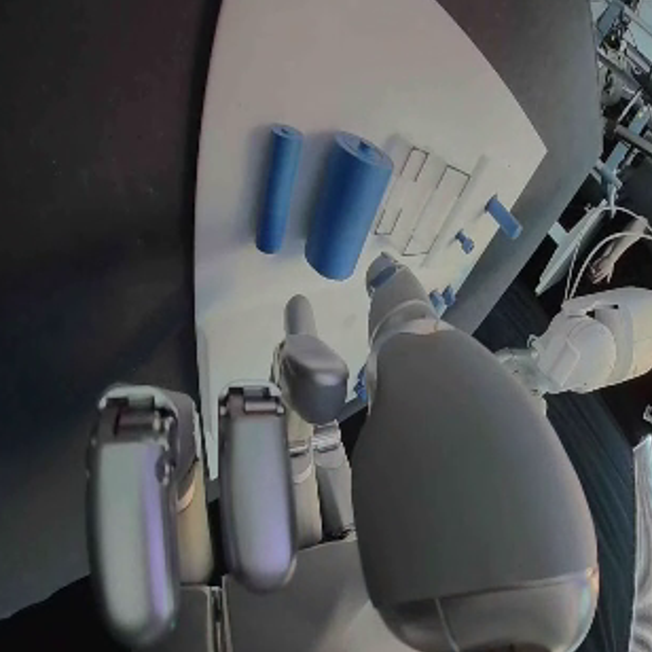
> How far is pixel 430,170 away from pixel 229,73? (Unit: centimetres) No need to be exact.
13 cm
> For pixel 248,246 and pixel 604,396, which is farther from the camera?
pixel 604,396
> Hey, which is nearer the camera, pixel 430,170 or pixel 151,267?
pixel 151,267
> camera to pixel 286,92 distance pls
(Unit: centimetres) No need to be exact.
11 cm
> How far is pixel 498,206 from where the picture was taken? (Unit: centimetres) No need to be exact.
26 cm
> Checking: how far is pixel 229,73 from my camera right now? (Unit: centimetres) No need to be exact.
10 cm
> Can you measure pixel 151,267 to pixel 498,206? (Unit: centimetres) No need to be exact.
31 cm
